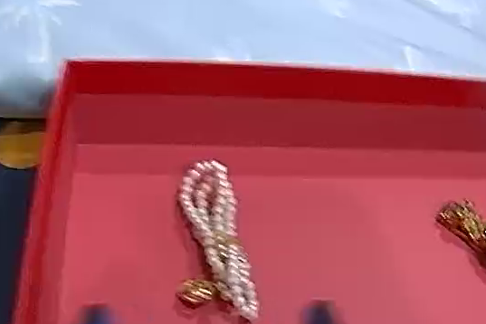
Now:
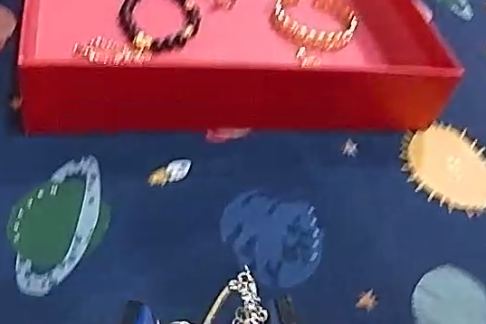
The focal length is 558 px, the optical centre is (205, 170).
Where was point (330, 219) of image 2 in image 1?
out of view
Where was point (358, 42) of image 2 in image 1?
out of view
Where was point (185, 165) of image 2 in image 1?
out of view
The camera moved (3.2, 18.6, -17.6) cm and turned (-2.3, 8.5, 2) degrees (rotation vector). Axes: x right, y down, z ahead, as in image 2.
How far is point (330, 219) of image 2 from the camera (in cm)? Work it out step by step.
In image 1: out of view, so can't triangulate
Depth by eye ≈ 27.7 cm
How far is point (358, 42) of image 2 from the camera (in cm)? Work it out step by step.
In image 1: out of view, so can't triangulate
Depth by eye ≈ 37.7 cm
